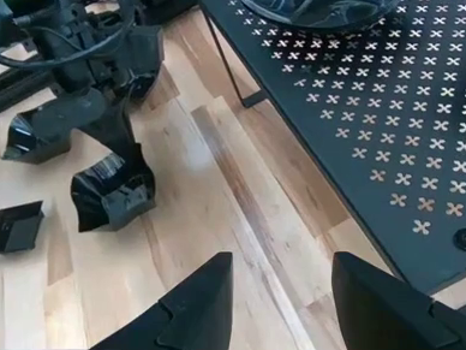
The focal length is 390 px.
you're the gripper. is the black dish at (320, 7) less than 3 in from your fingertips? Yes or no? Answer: no
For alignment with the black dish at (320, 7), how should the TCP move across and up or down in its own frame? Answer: right: 1.2 in, up: 3.2 in
